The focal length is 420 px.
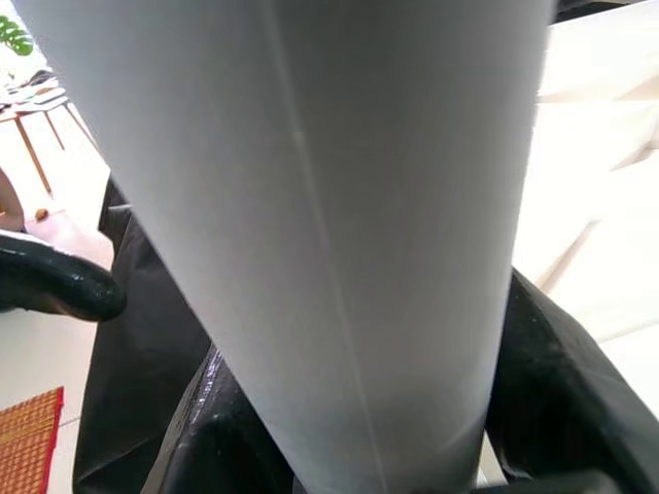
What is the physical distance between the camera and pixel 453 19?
36 mm

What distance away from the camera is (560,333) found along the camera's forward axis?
0.06m

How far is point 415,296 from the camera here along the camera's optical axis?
0.05 meters

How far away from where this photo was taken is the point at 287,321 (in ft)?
0.17

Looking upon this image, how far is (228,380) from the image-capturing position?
62mm

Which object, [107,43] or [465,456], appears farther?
[465,456]

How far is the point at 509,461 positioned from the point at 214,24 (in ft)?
0.22

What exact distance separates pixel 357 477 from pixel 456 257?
0.112 feet

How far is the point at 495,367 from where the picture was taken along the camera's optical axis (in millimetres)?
61

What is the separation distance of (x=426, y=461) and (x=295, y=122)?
0.05 m

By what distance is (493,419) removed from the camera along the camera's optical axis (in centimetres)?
6.3

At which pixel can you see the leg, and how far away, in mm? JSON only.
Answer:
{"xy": [330, 227], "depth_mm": 45}

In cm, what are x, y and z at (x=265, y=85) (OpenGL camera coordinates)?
(-0.6, 1.4, -3.8)

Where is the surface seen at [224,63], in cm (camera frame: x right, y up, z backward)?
(-0.9, 1.6, -3.7)

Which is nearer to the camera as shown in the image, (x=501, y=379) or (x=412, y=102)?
(x=412, y=102)

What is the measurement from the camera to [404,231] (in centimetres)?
4.6
